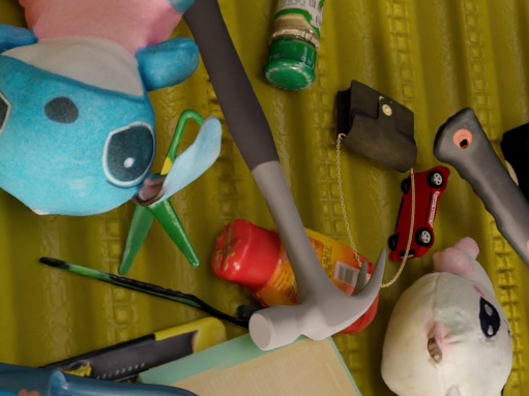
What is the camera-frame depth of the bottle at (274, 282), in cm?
72.6
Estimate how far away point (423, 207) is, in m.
0.80
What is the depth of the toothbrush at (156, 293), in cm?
68.0
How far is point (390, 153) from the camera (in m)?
0.76
